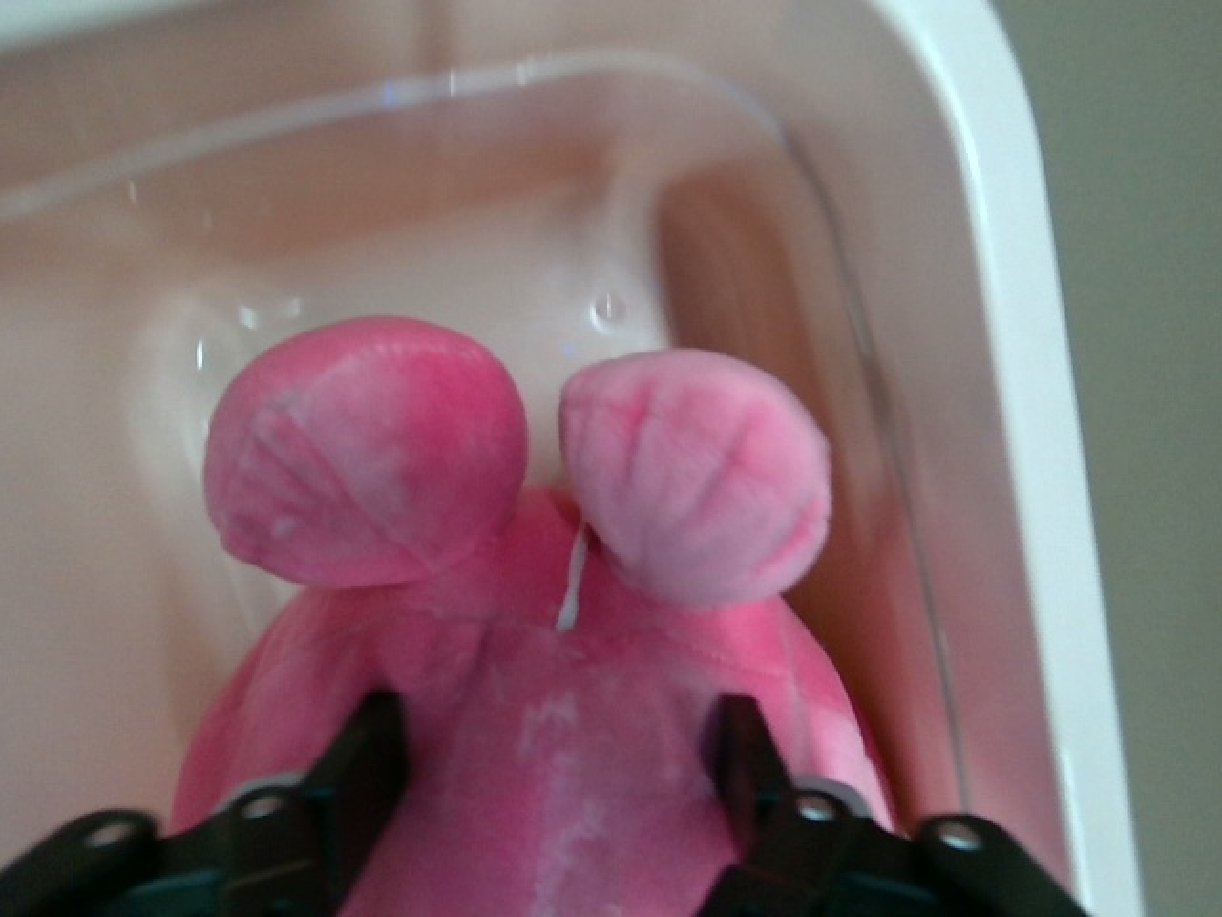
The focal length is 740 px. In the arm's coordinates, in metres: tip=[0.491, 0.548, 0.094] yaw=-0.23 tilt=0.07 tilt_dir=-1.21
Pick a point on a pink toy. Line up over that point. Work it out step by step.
Pink toy: at (558, 650)
Where the gripper would land: (567, 730)
Error right in the image ≈ -0.001 m
Error up in the image ≈ 0.021 m
Image right, in the arm's axes = (cos(yaw), sin(yaw)) = (cos(-0.23), sin(-0.23)) = (0.974, -0.228)
Image up, in the arm's axes = (-sin(yaw), cos(yaw)) = (0.228, 0.974)
Move = error right × image right + error up × image up = -0.001 × (0.974, -0.228) + 0.021 × (0.228, 0.974) = (0.004, 0.021) m
Target = tip + move = (0.491, 0.548) + (0.004, 0.021) = (0.495, 0.569) m
Distance to move = √(0.004² + 0.021²) = 0.021 m
Lined up already (within 0.02 m)? 0.021 ≥ 0.02, so no
